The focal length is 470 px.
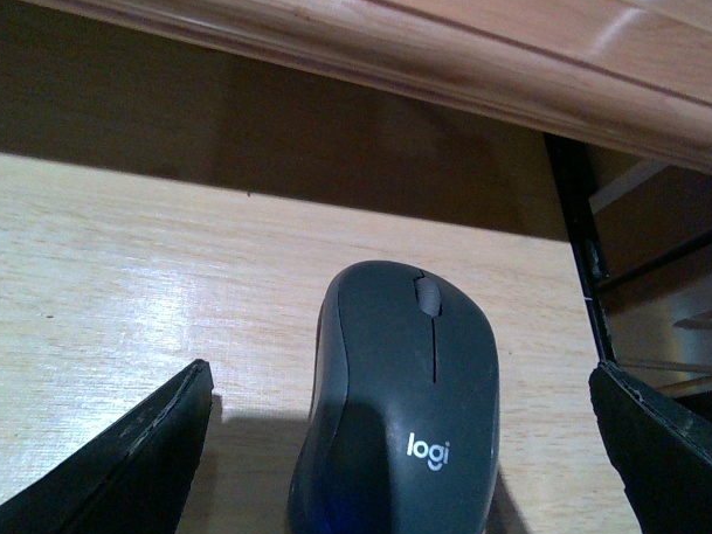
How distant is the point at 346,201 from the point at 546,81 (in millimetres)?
80

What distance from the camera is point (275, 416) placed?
13.5cm

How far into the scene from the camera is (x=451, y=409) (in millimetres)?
115

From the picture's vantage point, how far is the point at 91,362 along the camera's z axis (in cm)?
12.7

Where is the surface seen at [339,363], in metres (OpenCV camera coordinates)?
(-0.004, 0.025, 0.119)

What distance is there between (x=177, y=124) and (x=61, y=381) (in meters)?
0.10

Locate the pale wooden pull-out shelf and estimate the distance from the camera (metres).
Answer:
[126,282], 0.140 metres

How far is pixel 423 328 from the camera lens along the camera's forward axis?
0.13 meters

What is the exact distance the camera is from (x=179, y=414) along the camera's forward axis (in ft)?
0.28

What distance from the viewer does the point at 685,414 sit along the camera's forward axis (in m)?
0.08

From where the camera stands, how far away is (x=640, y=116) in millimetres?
141

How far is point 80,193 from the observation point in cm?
14.8

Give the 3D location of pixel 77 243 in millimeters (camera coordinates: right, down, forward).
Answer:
(-84, -7, 141)

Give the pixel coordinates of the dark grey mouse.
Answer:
[400, 410]

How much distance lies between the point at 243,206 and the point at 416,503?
0.11 m

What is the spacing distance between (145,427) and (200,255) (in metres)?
0.08

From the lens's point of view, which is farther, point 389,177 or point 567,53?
point 389,177

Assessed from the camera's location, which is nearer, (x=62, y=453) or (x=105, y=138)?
(x=62, y=453)

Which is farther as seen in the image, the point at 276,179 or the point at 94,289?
the point at 276,179
